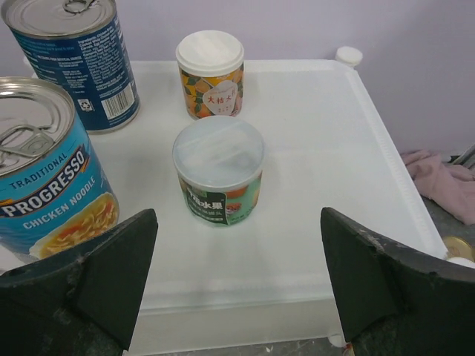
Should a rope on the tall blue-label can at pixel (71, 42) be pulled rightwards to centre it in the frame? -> yes
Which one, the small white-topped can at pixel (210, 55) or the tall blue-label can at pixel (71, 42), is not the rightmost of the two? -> the tall blue-label can
